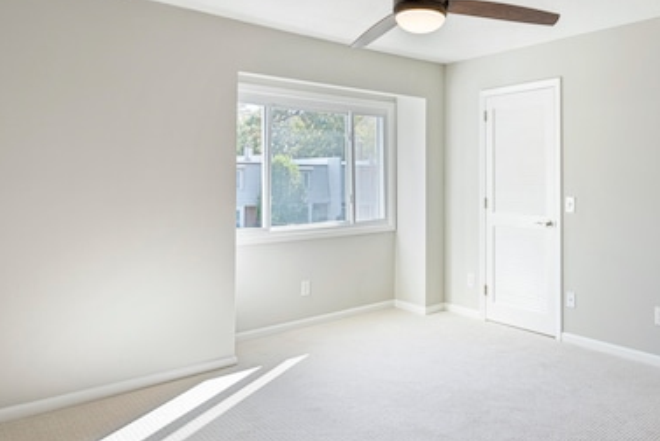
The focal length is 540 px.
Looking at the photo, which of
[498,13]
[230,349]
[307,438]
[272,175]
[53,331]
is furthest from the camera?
[272,175]

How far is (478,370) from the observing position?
367cm

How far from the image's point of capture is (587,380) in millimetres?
3380

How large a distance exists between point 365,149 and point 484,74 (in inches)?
53.7

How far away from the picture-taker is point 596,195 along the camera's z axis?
387 centimetres

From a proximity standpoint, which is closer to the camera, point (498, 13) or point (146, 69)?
point (498, 13)

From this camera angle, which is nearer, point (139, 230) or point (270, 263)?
point (139, 230)

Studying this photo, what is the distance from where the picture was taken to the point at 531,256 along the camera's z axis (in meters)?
4.43

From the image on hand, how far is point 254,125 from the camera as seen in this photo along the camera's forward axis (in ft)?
15.3

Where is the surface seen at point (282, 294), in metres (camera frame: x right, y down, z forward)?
(-0.38, 0.63, 4.81)

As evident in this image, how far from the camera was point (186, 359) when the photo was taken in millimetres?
3877

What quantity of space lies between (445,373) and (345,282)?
1716 millimetres

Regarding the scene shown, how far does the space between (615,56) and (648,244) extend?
1.40 m

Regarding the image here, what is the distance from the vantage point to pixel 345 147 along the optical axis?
5.17m

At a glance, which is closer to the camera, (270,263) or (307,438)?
(307,438)

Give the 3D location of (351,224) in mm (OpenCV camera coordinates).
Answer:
(225, 34, 5224)

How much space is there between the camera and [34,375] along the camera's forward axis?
3356 millimetres

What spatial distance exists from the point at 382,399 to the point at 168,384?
4.65ft

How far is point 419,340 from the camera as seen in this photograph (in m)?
4.38

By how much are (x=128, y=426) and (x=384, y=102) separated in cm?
351

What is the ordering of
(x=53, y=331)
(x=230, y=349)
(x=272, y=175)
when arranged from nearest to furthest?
1. (x=53, y=331)
2. (x=230, y=349)
3. (x=272, y=175)

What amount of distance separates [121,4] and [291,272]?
2445mm

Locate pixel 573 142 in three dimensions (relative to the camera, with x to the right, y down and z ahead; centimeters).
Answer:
(193, -62, 400)
